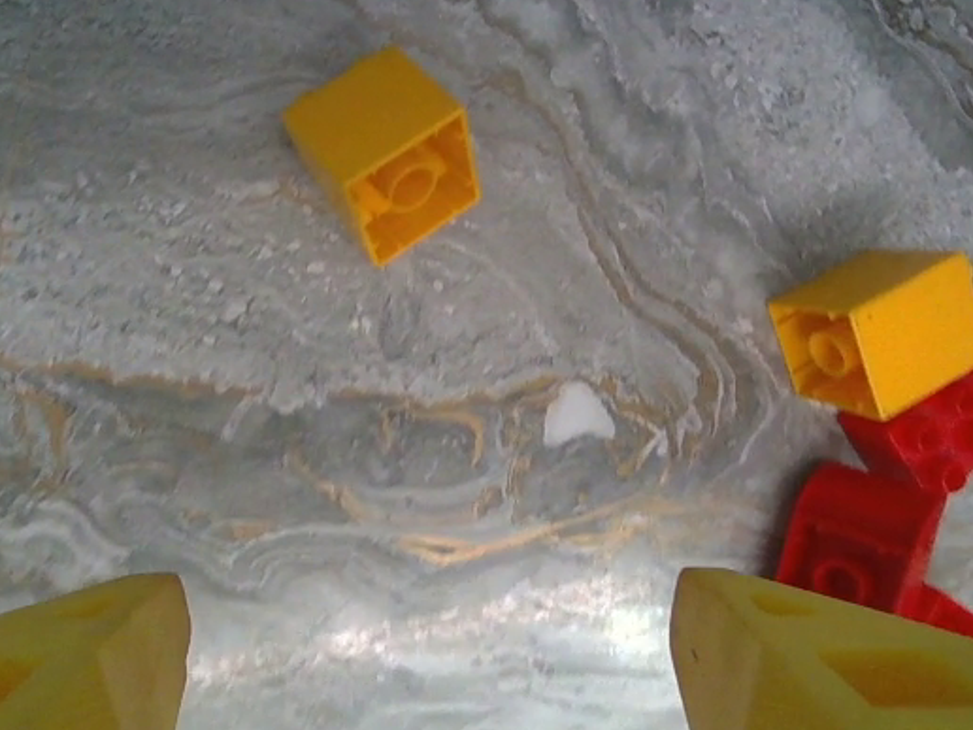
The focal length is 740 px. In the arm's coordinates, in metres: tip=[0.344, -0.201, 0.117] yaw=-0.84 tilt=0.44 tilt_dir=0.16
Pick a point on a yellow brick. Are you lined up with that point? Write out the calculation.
Yellow brick: pixel (385, 178)
Going straight down, the gripper lands at: (329, 443)
Error right in the picture: about 0.011 m
Error up in the picture: about 0.064 m
Picture right, in the arm's axes = (cos(yaw), sin(yaw)) = (cos(-0.84), sin(-0.84)) = (0.667, -0.745)
Picture up, in the arm's axes = (-sin(yaw), cos(yaw)) = (0.745, 0.667)
Move = error right * picture right + error up * picture up = 0.011 * (0.667, -0.745) + 0.064 * (0.745, 0.667) = (0.055, 0.034) m
New position = tip + move = (0.344, -0.201) + (0.055, 0.034) = (0.399, -0.167) m
Distance to move = sqrt(0.055^2 + 0.034^2) = 0.065 m
Lined up (within 0.02 m)? 0.065 >= 0.02, so no
